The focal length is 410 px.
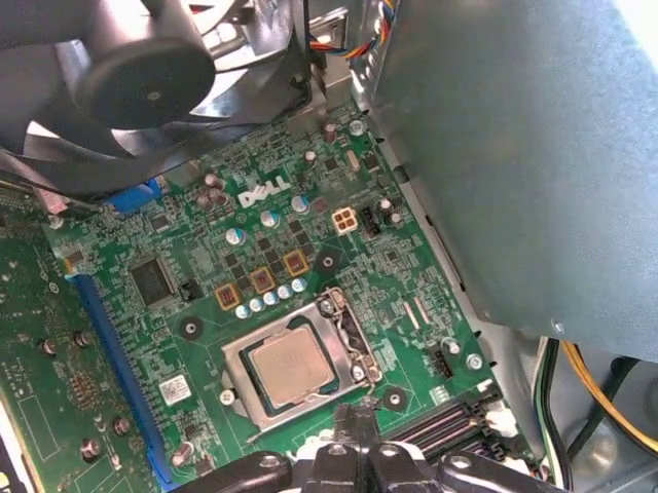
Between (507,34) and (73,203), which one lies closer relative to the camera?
(507,34)

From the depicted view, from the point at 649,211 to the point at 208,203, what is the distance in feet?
0.565

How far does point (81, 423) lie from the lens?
0.153 metres

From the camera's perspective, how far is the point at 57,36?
8.9 centimetres

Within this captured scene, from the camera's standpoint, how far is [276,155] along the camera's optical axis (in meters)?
0.210

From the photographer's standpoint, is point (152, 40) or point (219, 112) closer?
point (152, 40)

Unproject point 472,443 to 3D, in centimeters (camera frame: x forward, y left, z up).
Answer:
(19.5, -7.0, -9.2)

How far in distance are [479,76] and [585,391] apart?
184 millimetres

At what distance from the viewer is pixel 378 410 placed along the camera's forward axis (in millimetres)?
198

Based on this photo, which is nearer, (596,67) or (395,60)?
(596,67)

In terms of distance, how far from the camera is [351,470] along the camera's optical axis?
0.096m

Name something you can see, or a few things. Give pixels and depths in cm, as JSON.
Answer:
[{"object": "cpu", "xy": [293, 368], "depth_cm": 19.5}, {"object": "green motherboard", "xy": [411, 267], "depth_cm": 20.7}, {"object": "black fan", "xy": [145, 72], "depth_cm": 10.1}]

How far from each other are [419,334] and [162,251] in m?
0.136

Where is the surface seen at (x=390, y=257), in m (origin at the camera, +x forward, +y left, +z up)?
(0.206, -0.032, -0.003)

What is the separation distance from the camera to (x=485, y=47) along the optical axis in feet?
0.352

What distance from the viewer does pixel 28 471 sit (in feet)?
0.417

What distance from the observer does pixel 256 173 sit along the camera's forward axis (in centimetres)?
20.9

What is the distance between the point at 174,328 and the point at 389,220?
0.391 ft
